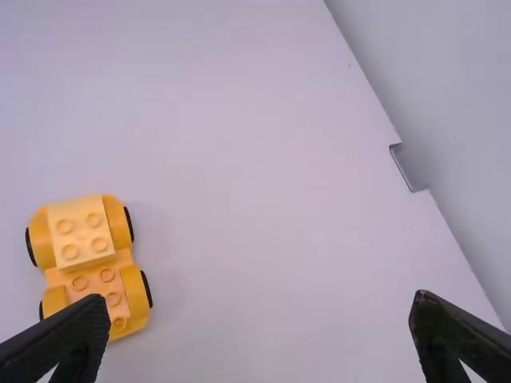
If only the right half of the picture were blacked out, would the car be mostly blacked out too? No
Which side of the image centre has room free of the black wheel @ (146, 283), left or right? Right
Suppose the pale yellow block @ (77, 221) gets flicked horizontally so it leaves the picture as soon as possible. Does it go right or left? Left
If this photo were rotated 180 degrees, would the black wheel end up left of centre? No
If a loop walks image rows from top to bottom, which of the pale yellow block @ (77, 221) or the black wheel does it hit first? The pale yellow block
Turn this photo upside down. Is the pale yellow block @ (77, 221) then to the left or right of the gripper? Right
